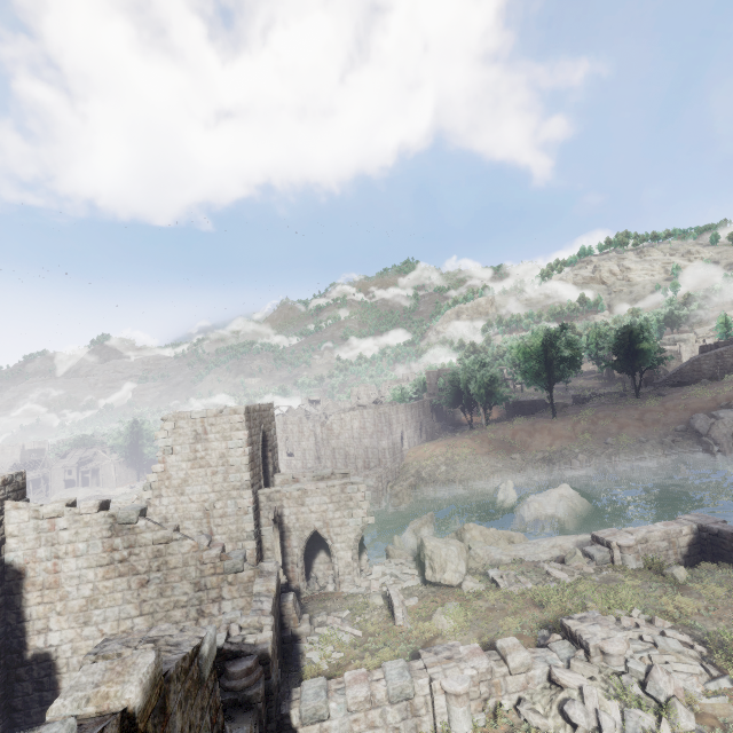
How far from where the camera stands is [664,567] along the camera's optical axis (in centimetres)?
1614

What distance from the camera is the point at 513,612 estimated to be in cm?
1391

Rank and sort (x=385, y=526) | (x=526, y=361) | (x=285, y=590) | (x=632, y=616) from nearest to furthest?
(x=632, y=616) → (x=285, y=590) → (x=385, y=526) → (x=526, y=361)

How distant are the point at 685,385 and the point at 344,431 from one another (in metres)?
46.2

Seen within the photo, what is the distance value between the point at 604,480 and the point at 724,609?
2625cm

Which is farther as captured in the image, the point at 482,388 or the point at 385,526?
the point at 482,388

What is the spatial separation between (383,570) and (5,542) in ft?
51.6

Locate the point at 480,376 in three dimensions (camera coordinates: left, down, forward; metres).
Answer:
(-16.82, 1.44, 54.09)

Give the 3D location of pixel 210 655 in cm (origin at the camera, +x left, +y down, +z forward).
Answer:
(237, 439, 557)

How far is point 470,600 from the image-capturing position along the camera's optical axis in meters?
15.2

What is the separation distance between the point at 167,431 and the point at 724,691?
2193 centimetres

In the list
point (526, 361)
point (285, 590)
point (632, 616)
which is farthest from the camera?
point (526, 361)

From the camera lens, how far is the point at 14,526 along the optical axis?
1290cm

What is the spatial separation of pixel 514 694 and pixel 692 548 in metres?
12.9

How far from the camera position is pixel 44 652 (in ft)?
41.4

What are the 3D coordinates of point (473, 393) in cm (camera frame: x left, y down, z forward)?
(-1539, 387, 5269)

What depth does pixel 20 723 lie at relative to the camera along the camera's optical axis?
487 inches

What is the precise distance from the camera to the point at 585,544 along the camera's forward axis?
61.3ft

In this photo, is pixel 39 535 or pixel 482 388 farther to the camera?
pixel 482 388

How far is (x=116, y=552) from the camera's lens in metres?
13.2

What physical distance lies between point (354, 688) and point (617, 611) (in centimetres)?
946

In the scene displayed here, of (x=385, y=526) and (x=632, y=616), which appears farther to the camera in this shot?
(x=385, y=526)

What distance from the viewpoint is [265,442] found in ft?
72.7
